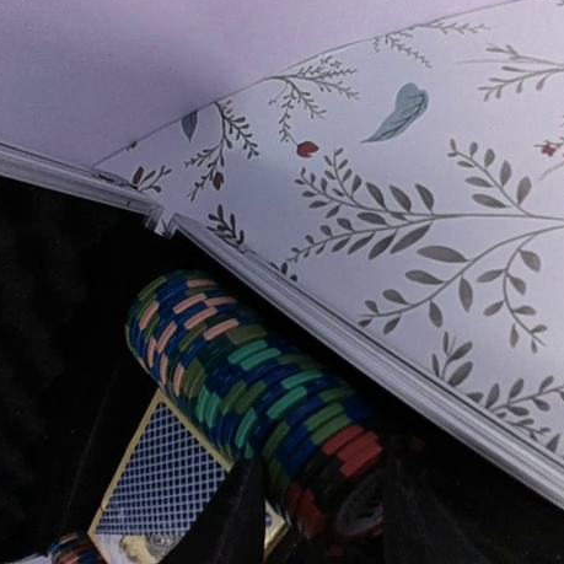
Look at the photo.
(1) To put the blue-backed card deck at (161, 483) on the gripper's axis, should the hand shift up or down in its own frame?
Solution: Down
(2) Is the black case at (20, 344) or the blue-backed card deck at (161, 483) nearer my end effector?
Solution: The blue-backed card deck
